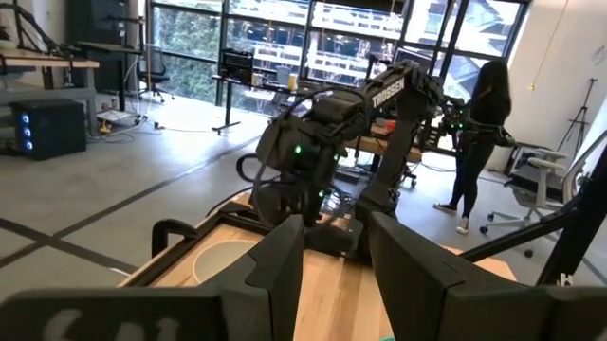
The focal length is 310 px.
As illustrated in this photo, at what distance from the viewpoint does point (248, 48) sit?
15.629 ft

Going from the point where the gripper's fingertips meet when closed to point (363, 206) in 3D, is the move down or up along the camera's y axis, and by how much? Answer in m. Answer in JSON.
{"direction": "down", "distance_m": 0.052}

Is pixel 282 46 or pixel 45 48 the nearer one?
pixel 45 48

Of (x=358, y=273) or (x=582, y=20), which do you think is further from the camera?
(x=582, y=20)

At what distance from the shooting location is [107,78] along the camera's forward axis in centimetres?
410.2

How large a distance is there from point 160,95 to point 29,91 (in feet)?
8.11

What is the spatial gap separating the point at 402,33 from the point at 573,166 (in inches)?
103.32

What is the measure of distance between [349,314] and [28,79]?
4423mm

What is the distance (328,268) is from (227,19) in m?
4.98

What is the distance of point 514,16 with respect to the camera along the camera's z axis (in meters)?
4.08

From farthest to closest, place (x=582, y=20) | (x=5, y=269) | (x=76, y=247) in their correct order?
(x=582, y=20)
(x=76, y=247)
(x=5, y=269)

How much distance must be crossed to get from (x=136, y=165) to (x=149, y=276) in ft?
9.63

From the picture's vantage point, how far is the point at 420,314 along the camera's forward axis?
0.221 ft

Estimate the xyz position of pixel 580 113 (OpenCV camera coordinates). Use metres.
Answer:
(3.656, -0.807, 4.050)

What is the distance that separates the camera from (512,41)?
4172 mm

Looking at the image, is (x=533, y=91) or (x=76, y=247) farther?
(x=533, y=91)

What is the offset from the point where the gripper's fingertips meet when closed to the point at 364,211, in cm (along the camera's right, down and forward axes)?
(11.4, 6.2, 54.7)

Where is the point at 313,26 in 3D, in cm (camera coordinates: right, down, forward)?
(9.9, -212.9, 443.4)

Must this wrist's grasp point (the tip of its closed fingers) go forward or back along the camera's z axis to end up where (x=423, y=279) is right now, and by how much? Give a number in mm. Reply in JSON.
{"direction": "back", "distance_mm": 44}

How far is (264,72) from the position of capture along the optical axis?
4.59 m

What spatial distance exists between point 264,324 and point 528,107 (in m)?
5.28

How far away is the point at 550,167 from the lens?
262.5 centimetres

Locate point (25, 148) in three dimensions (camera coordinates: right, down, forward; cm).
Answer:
(-262.7, -23.8, 283.6)

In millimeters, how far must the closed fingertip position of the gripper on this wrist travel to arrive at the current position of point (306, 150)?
317

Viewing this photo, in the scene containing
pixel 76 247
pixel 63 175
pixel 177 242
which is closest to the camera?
pixel 177 242

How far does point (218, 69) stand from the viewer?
4626 millimetres

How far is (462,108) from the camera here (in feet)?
7.06
